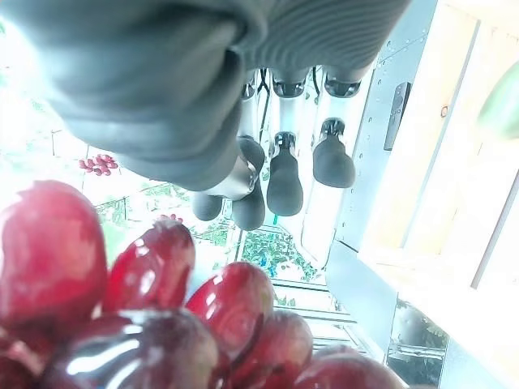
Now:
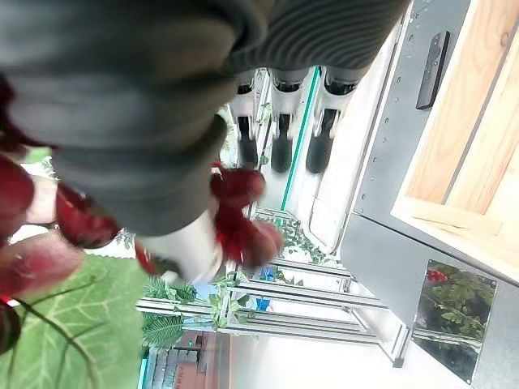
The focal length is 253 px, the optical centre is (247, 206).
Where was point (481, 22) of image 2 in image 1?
[423, 99]
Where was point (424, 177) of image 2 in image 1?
[383, 227]
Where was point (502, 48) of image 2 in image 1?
[442, 119]
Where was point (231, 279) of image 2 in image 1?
hidden
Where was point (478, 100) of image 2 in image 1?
[424, 162]
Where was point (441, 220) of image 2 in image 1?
[399, 263]
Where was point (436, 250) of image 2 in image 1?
hidden
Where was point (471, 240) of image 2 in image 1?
[419, 286]
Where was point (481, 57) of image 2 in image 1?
[424, 128]
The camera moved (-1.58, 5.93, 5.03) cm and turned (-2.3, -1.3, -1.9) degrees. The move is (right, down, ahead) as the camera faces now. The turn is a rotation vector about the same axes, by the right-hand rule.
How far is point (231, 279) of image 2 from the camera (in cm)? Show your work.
In image 1: hidden, so can't triangulate
Depth: about 89.7 cm
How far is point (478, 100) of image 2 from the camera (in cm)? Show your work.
In image 1: (424, 162)
Lens distortion: small
With the camera's turn undone = (424, 162) rotated by (2.3, 1.3, 1.9) degrees = (436, 157)
Shift in y = 157 - 100 = 57 px
Pixels from centre = 157 - 206 = -49 px
Depth = (focal length * move down - pixels from centre * move ahead) / shift = (253 * 5.93 - (-49) * 5.03) / 57 = (1500.29 - (-246.47)) / 57 = 1746.76 / 57 = 30.6 cm
